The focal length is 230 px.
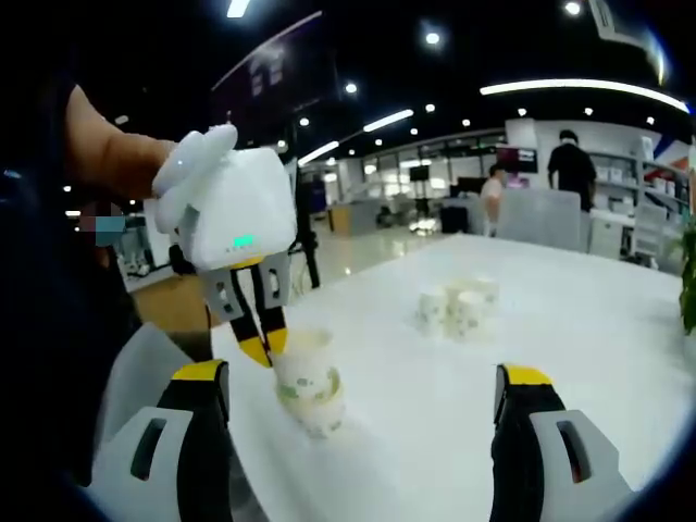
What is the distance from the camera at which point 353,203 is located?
5.369 meters

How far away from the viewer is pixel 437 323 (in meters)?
0.399

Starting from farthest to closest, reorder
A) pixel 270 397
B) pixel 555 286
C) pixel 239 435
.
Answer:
1. pixel 555 286
2. pixel 270 397
3. pixel 239 435

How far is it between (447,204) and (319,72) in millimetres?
4382

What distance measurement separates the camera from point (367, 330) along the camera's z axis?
0.463 metres

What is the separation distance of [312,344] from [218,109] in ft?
3.125

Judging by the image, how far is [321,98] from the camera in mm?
469

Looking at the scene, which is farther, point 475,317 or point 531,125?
point 531,125

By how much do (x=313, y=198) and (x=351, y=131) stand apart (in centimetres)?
204.8

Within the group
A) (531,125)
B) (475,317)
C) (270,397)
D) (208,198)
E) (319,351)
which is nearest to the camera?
(208,198)

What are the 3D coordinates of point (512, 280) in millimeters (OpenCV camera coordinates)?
(445, 46, 560)

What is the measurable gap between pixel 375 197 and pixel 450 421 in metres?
5.784

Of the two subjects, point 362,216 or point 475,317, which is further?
point 362,216

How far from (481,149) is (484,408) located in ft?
18.993

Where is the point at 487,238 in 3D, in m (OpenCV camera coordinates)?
(0.644, -0.128, 1.020)

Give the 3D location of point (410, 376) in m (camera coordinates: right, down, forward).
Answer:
(0.079, 0.173, 0.318)

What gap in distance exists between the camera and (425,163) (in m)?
5.286

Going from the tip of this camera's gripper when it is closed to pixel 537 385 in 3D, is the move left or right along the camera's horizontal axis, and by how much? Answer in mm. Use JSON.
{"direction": "right", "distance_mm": 64}

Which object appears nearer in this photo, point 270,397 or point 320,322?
point 270,397

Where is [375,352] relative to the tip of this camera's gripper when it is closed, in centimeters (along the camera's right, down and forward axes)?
(1.9, 10.2, 26.0)

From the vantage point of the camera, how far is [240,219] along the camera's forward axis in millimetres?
98

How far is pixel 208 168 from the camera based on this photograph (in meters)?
0.083

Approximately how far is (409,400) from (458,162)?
5.874 meters

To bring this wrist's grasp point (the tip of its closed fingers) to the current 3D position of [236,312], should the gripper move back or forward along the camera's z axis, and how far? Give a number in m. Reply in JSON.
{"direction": "forward", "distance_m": 0.041}

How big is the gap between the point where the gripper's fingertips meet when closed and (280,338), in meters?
0.106

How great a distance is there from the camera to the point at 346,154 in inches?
217.52

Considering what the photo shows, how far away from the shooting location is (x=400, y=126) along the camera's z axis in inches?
202.36
